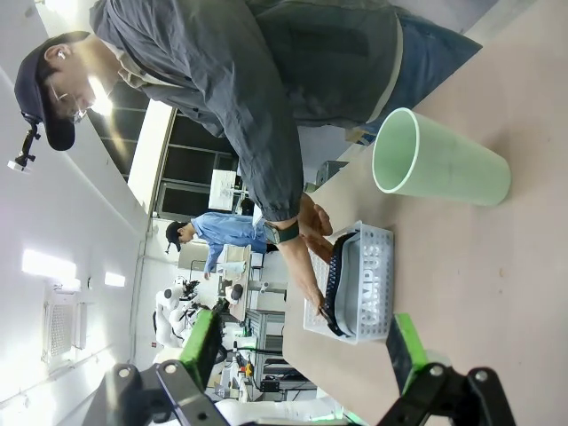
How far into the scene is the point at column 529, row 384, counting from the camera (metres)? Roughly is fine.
Roughly 0.24 metres.
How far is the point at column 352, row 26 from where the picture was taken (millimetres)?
Roughly 498 millimetres.
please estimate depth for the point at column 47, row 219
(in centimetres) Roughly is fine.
Roughly 308 centimetres.
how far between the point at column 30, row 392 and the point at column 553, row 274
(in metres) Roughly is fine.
Roughly 4.44 metres.
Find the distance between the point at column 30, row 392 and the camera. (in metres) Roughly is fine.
Roughly 2.61 metres.
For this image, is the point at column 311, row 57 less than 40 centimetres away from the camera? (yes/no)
No.
